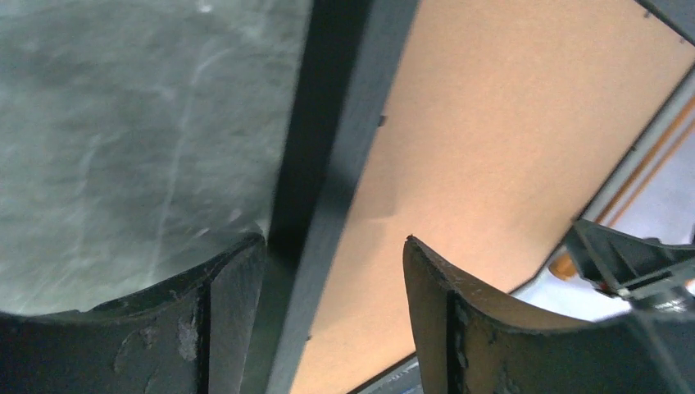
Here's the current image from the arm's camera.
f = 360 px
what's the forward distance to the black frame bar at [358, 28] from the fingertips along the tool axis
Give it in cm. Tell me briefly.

The black frame bar at [358, 28] is 2.0 centimetres ahead.

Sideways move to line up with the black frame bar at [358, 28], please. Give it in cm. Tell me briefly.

Just about 0.9 centimetres right.

